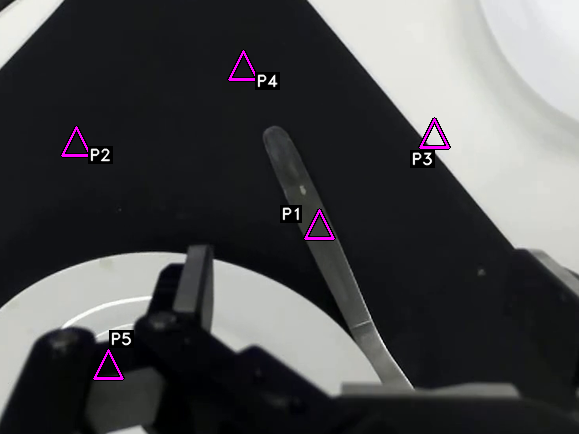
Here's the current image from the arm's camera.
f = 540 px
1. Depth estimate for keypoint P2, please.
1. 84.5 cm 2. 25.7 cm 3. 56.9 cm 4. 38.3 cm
2.
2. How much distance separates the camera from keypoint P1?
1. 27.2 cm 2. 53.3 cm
1.
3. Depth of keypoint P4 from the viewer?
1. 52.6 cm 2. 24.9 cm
2.
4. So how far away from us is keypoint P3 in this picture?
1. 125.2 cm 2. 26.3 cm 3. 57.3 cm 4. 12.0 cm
2.
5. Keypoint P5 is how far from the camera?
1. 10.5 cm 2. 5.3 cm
1.
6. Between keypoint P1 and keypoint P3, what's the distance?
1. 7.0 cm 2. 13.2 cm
1.
